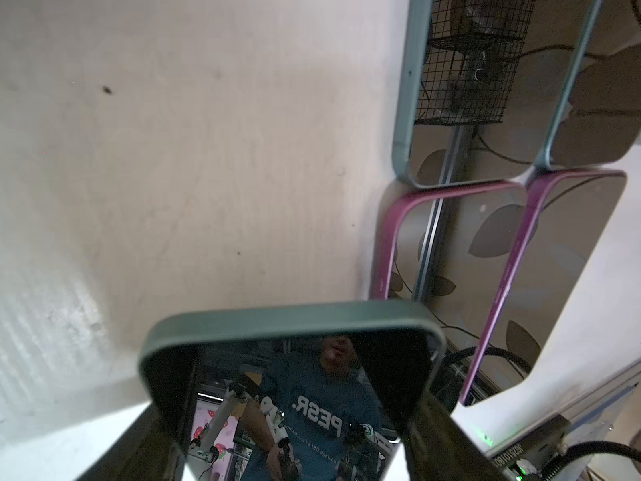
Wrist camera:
Find the depth of point x=23, y=146. Roughly is fine.
=> 54 mm.
How far is point x=316, y=121 from where the picture was taken? Roughly is fine.
=> 81 mm.
What's the 3D distance point x=316, y=121 to point x=90, y=268? Roughly is fine.
=> 75 mm.
For the log: distance between point x=421, y=294 and point x=463, y=89? Roughly is fine.
=> 76 mm.
